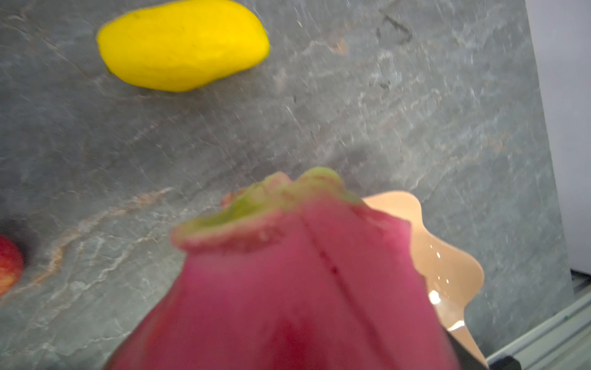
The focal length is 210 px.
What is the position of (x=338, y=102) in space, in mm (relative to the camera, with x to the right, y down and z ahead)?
(46, -82, 229)

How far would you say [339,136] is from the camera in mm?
229

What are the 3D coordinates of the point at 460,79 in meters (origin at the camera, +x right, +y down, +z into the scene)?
(0.212, -0.125, 0.270)

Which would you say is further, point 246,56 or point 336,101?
point 336,101

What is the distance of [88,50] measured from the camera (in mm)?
176

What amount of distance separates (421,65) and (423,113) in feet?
0.183

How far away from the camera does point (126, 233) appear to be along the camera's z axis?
181 millimetres

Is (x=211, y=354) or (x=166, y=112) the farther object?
(x=166, y=112)

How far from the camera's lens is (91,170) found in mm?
176

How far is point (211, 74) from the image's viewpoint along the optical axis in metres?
0.172

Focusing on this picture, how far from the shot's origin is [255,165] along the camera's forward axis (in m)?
0.207

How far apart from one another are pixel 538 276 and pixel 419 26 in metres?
0.371

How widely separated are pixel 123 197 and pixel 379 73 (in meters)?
0.286

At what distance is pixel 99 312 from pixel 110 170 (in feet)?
0.370

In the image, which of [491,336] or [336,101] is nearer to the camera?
[336,101]

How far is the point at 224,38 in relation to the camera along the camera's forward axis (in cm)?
16.0

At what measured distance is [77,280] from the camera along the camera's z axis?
17.3 centimetres
